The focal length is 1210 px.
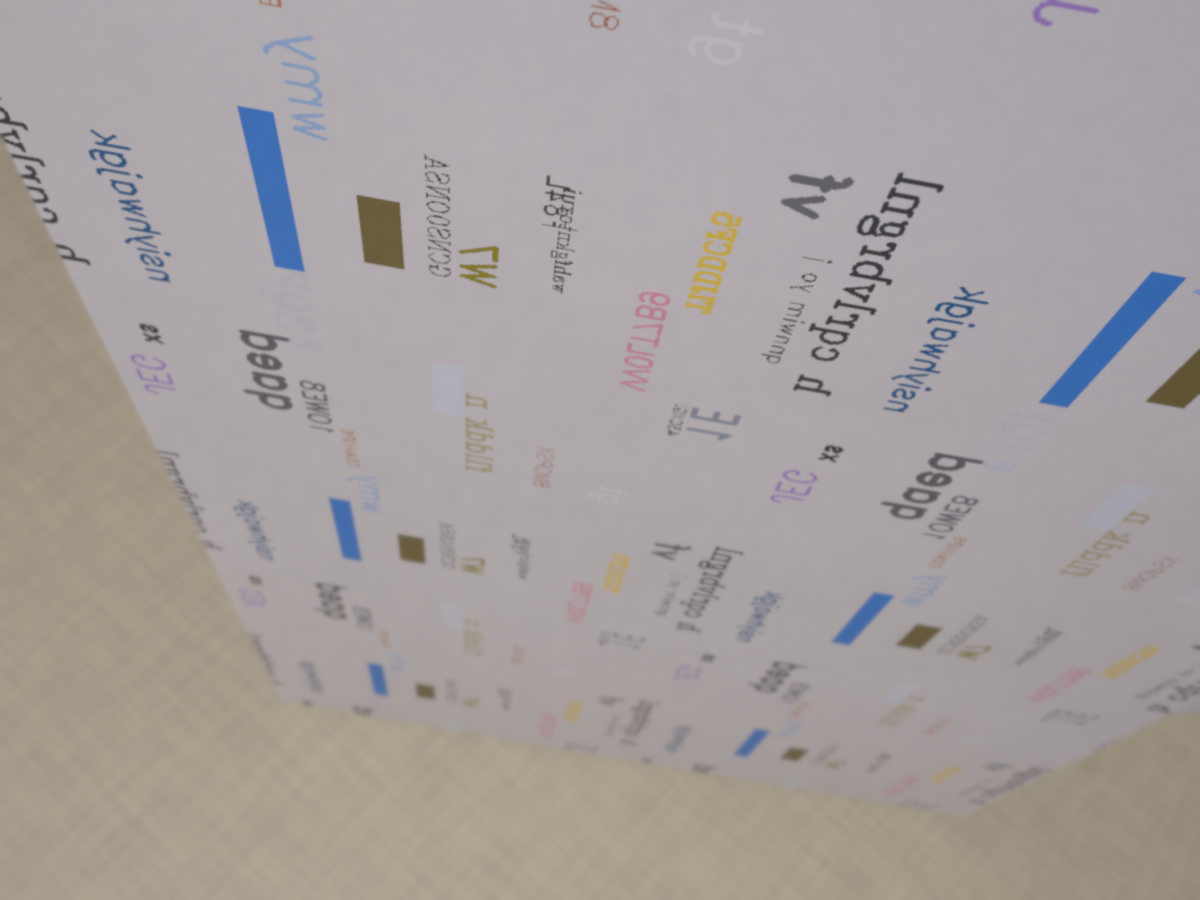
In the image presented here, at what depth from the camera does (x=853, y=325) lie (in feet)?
0.46

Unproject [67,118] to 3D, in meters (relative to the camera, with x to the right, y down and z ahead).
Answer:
(-0.056, -0.035, 0.128)

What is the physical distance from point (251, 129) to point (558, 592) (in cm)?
12.5

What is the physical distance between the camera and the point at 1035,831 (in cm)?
34.3

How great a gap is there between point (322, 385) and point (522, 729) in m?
0.18

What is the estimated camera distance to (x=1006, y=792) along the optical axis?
1.024ft

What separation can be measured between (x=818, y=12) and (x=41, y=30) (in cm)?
7.4

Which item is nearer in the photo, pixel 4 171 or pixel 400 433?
pixel 400 433

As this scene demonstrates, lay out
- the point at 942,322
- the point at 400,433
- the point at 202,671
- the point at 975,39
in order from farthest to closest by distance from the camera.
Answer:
the point at 202,671 → the point at 400,433 → the point at 942,322 → the point at 975,39

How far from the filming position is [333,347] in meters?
0.16

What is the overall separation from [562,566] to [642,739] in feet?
0.37

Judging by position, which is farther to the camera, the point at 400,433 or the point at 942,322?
the point at 400,433

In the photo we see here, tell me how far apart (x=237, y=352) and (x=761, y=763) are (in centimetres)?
20.4

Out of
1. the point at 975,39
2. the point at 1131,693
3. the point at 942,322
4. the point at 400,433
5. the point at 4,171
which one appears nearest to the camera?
the point at 975,39

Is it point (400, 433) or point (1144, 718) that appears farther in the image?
point (1144, 718)

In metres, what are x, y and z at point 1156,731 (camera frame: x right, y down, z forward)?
(0.165, 0.083, 0.360)

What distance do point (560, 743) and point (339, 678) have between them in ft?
0.21

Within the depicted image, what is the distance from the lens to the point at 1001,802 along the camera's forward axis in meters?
0.34

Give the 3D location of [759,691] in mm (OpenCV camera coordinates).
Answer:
(35, 53, 267)

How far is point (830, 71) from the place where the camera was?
0.11m

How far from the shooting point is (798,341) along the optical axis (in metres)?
0.14

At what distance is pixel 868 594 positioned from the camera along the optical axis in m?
0.21

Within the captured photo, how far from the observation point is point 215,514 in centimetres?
22.1
